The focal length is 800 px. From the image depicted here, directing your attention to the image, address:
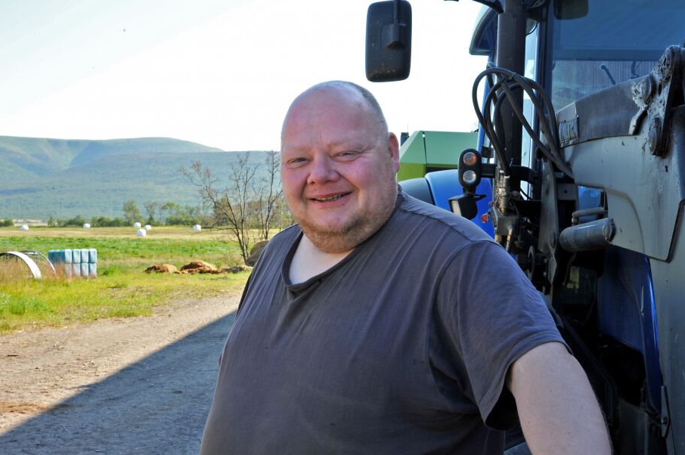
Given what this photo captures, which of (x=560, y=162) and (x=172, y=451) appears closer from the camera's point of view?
(x=560, y=162)

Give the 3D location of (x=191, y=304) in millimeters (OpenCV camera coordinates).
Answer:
(-2823, 1437, 15035)

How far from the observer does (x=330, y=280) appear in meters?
2.03

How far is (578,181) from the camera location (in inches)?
122

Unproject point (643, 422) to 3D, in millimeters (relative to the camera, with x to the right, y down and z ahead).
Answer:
(940, 609, 2506)

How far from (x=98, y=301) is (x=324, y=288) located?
44.7 ft

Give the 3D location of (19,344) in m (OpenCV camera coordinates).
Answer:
(-4.10, 1.48, 10.18)

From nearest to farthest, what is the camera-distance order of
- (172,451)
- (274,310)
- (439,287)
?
(439,287), (274,310), (172,451)

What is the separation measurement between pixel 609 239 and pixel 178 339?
8650mm

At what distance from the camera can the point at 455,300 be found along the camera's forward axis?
1.73 m

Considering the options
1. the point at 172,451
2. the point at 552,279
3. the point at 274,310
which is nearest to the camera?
the point at 274,310

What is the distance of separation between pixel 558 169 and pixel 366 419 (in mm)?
1874

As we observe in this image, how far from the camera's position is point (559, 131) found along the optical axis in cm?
343

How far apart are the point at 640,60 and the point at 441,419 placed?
245 centimetres

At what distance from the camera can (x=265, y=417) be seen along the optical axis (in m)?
1.97

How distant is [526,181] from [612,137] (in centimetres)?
82

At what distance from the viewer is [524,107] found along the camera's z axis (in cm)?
393

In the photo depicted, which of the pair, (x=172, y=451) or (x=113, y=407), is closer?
(x=172, y=451)

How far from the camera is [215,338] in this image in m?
10.6

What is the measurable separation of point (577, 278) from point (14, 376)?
6621 millimetres

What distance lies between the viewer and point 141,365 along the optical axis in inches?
345

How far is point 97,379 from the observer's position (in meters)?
8.04

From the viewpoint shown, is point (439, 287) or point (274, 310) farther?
point (274, 310)
